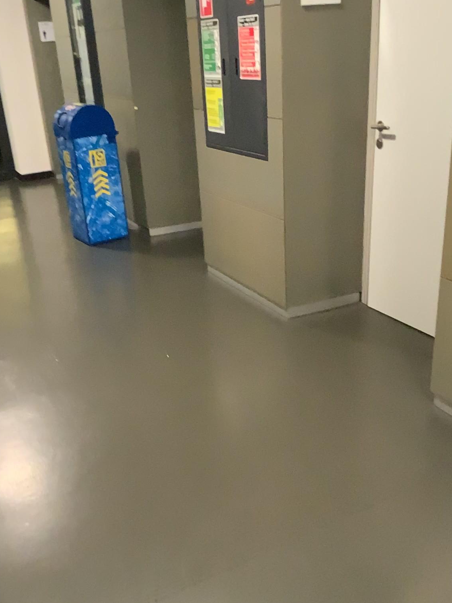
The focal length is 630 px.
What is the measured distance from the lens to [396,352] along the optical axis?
3.12 m

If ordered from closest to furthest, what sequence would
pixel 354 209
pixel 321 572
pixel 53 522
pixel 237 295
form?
1. pixel 321 572
2. pixel 53 522
3. pixel 354 209
4. pixel 237 295

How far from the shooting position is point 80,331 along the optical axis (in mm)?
3586

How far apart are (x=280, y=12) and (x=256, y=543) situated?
2365 mm

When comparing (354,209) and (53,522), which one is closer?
(53,522)

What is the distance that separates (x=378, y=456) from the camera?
2.35m

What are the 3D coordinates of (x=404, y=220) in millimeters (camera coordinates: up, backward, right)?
(408, -3239, 910)

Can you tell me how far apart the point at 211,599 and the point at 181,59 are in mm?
4295

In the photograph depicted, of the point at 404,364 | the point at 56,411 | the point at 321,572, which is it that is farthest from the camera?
the point at 404,364

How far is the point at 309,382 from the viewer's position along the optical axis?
2.89m

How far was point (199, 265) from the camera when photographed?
4577 mm

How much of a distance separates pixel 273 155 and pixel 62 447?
179 cm

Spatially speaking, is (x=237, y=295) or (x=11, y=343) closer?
(x=11, y=343)

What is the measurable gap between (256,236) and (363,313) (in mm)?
754

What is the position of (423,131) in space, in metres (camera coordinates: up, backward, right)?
(0.80, -3.00, 0.92)

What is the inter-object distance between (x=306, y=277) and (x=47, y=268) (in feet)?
7.04

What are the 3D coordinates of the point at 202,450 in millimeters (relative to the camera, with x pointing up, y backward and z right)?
(-583, -2452, -92)

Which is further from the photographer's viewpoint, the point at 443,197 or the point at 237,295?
the point at 237,295

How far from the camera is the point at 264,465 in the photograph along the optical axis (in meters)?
2.34

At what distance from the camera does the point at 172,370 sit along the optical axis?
3.08m

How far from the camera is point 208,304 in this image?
3844 mm

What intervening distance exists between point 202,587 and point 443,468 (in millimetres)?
992

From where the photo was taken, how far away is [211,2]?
348 centimetres
